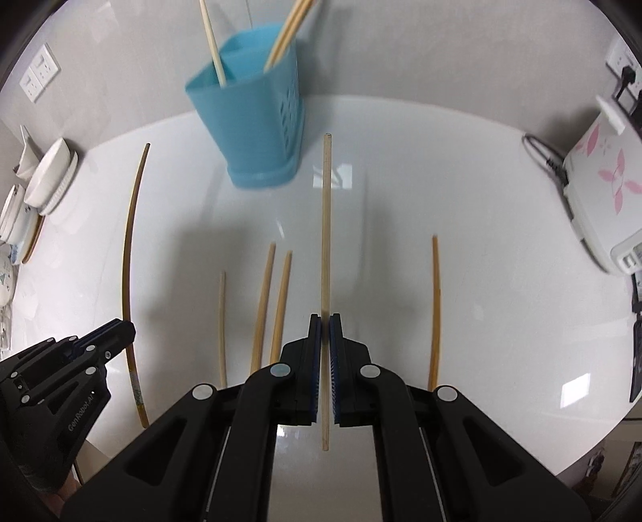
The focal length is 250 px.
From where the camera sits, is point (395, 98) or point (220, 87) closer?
point (220, 87)

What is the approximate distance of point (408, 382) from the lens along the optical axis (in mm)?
190

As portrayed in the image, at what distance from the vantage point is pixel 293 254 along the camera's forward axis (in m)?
0.23

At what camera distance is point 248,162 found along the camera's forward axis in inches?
8.77

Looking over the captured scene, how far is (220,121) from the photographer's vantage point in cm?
16.6

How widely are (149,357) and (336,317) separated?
21.9cm

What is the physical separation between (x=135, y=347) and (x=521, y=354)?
41.5 cm

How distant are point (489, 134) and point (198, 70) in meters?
0.45

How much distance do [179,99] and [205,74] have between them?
207mm

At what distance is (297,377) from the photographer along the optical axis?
79 millimetres

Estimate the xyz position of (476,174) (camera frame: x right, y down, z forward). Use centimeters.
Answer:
(19.2, -11.5, 26.4)

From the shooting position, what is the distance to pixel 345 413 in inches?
2.57

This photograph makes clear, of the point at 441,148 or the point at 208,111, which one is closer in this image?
the point at 208,111

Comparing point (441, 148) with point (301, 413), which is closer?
point (301, 413)

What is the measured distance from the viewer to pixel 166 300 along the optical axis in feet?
0.71

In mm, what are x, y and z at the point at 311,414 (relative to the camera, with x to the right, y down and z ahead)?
(-5, 46, 66)

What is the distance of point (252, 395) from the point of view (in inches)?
2.56
